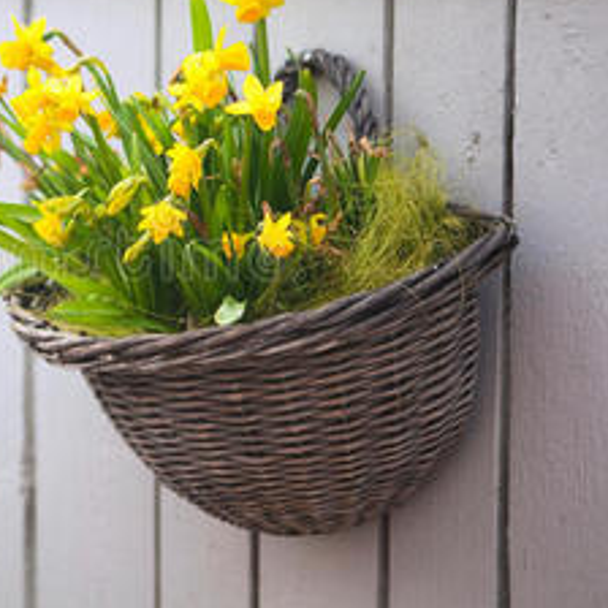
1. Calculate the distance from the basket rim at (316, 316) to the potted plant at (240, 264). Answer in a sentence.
Measured point to point, the basket rim at (316, 316) and the potted plant at (240, 264) are 0.3 ft apart.
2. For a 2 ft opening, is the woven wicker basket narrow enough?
yep
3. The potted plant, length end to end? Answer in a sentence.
Measured end to end, the potted plant is approximately 1.4 ft.
